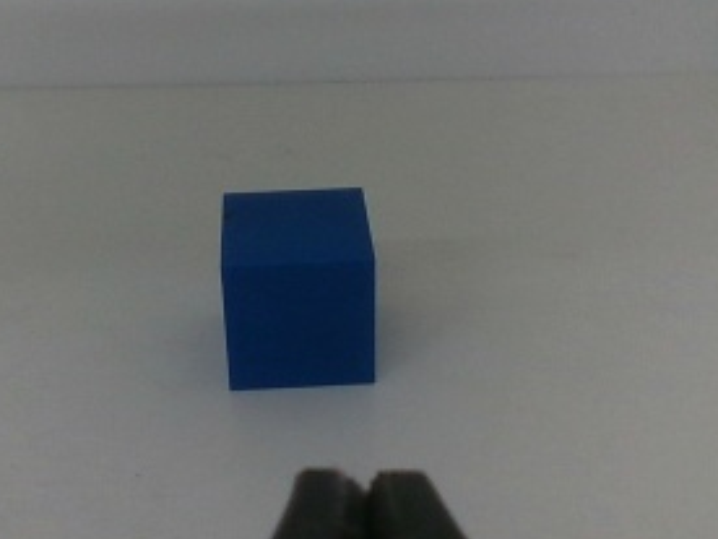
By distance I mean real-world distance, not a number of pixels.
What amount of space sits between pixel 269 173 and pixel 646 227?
173 mm

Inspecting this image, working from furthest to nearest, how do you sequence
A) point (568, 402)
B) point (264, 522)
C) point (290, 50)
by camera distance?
point (290, 50) > point (568, 402) > point (264, 522)

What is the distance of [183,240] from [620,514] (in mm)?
224

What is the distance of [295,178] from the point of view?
0.55 metres

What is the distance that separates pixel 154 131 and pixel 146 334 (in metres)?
0.19

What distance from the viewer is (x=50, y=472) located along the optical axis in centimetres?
36.7

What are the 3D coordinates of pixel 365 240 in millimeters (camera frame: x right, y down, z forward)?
(2, -9, 389)

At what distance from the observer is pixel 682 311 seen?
0.45 meters

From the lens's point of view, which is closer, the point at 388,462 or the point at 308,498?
the point at 308,498

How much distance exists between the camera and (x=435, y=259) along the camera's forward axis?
1.581 ft

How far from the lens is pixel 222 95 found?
0.64 meters

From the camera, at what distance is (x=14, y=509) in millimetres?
353

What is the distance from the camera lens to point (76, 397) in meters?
0.40

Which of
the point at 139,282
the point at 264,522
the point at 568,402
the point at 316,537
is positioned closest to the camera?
the point at 316,537

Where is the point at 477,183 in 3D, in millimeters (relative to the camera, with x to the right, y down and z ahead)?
(54, -39, 542)

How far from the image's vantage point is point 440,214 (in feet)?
1.69

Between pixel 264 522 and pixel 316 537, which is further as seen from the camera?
pixel 264 522

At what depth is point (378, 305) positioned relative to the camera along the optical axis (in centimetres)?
45.2

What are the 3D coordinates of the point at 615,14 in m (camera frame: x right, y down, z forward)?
(0.138, -0.138, 0.646)

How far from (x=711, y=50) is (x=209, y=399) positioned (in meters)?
0.39

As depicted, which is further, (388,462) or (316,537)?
(388,462)

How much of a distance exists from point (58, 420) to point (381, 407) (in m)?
0.11

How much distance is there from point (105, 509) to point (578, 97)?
0.37 metres
